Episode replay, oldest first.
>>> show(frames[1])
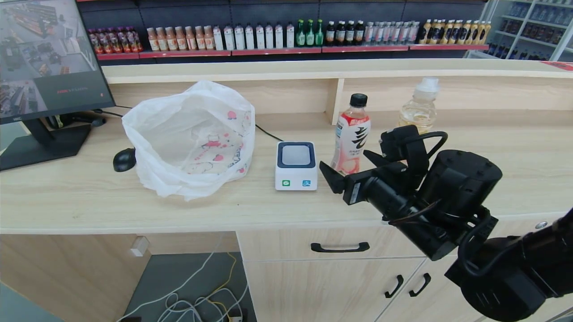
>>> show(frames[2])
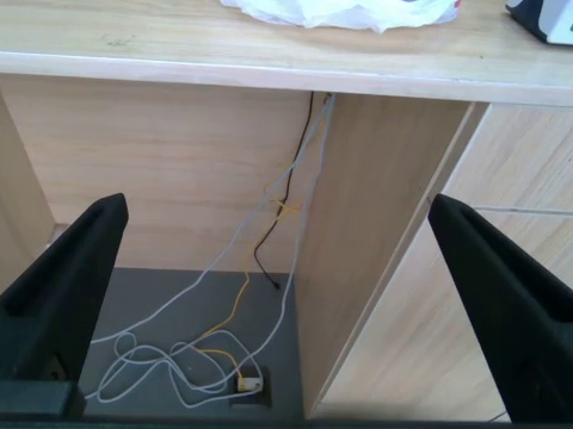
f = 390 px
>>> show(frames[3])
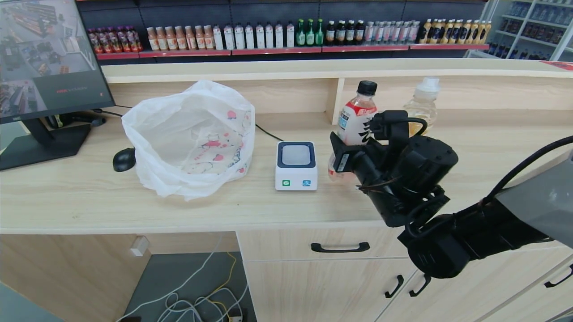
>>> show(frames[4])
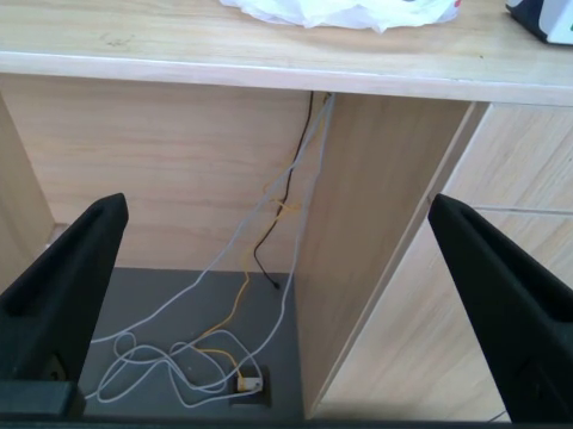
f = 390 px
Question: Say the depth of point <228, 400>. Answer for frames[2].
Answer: Approximately 43.3 inches.

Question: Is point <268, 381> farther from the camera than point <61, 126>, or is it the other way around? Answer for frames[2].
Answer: Farther: point <268, 381>

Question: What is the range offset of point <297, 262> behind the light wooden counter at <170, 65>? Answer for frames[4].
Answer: 38.6 inches farther.

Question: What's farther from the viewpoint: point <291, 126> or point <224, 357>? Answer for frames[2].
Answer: The more distant is point <224, 357>.

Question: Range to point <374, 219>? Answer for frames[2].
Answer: I'd estimate 24.8 inches.

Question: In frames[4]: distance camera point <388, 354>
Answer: Around 29.1 inches.

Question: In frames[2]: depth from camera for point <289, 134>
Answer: It's roughly 38.9 inches from the lens.

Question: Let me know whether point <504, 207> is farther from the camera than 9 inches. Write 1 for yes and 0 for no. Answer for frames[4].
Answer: 1

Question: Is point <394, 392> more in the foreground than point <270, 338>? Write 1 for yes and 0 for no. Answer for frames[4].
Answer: 1

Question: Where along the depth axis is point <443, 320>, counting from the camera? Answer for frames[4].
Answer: Its depth is about 25.6 inches.

